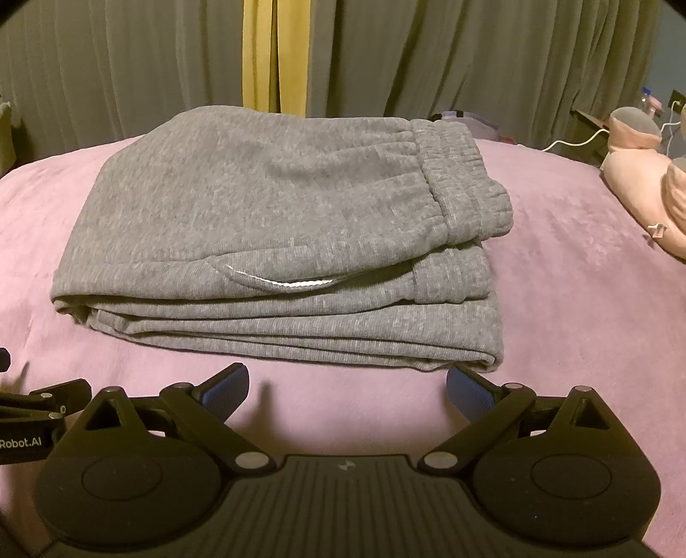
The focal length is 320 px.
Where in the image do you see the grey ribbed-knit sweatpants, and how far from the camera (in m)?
(275, 222), 0.197 m

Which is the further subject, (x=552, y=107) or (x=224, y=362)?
(x=552, y=107)

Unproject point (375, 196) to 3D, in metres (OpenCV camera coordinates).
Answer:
(0.018, -0.061, 0.196)

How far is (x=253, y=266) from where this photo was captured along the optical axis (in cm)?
15.3

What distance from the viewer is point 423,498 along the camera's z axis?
0.046 metres

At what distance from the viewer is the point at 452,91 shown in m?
0.989

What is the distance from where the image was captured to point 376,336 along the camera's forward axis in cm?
16.5

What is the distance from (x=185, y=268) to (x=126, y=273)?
0.039 meters

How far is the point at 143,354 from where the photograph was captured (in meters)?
0.178

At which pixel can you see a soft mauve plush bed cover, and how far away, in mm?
(557, 309), 221 mm

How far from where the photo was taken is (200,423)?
6.8 cm

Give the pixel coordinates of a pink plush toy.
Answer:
[642,189]

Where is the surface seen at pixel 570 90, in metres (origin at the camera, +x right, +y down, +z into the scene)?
(0.911, -0.826, 0.859)

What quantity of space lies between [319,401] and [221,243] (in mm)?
102

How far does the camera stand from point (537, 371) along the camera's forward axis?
185 millimetres

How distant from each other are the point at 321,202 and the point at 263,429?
0.153m

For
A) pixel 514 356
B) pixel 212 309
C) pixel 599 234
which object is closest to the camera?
pixel 212 309

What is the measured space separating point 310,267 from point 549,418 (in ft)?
0.402

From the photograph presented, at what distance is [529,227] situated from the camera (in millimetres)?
291

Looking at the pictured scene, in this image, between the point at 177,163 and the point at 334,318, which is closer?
the point at 334,318
